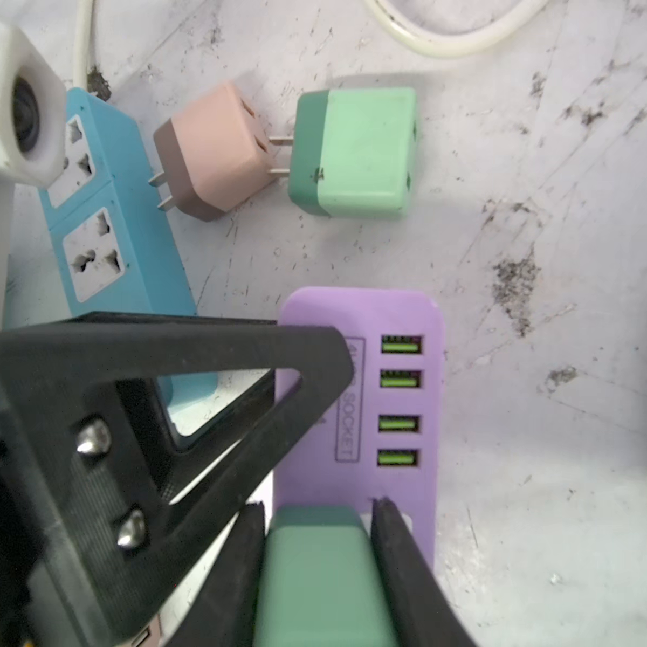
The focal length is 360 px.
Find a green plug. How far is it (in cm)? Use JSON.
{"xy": [351, 169], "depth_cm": 13.5}
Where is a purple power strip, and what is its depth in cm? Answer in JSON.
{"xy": [329, 473], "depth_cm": 10.6}
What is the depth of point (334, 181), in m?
0.137
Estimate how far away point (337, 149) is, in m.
0.136
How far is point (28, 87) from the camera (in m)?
0.094
